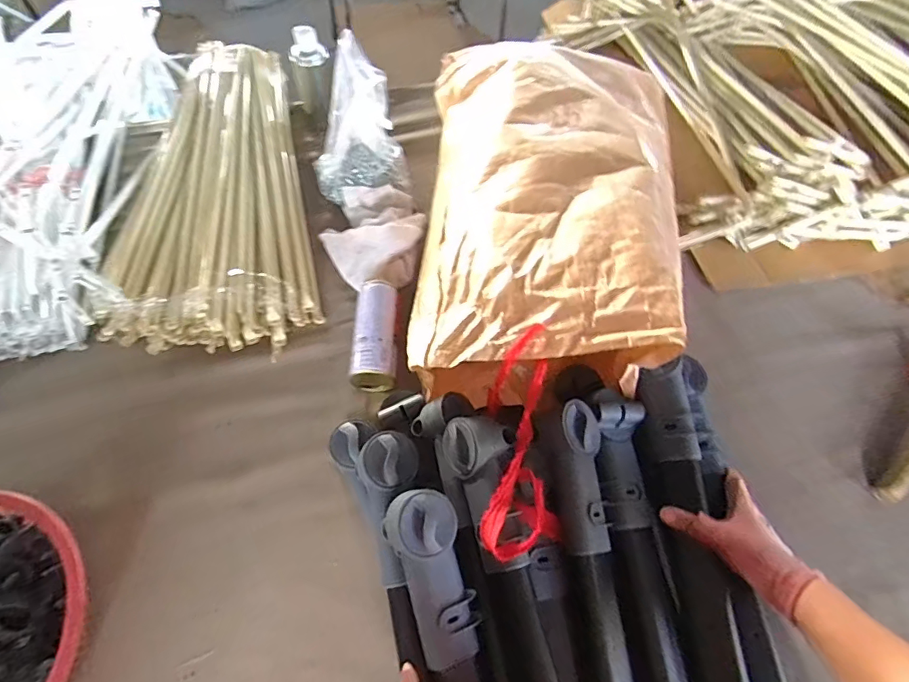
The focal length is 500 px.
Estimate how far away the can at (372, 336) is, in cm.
74.2
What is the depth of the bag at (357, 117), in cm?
83.1
